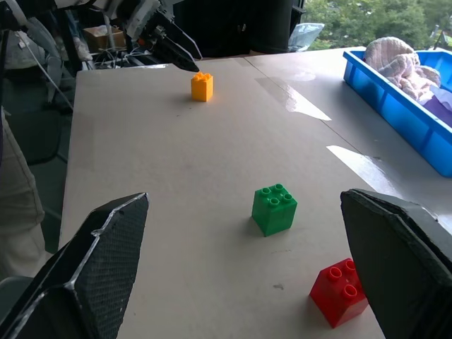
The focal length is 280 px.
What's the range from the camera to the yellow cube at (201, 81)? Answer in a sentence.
In camera coordinates, the yellow cube at (201, 81) has a depth of 18 in.
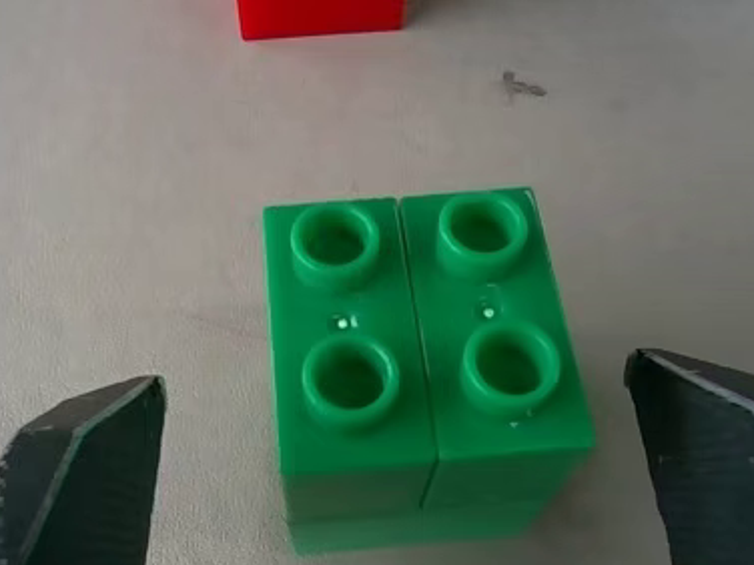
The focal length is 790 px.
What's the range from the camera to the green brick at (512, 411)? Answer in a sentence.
In camera coordinates, the green brick at (512, 411) has a depth of 3 in.
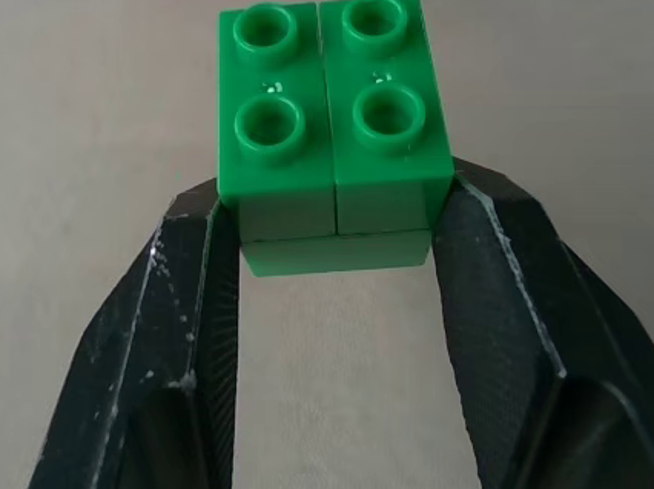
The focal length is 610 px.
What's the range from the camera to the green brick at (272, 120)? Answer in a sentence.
In camera coordinates, the green brick at (272, 120) has a depth of 4 in.
